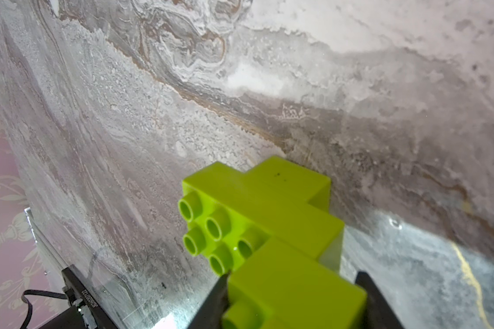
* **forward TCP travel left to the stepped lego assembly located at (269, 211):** 1.7 cm
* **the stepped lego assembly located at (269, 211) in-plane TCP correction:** Left by 0.8 cm and up by 1.6 cm
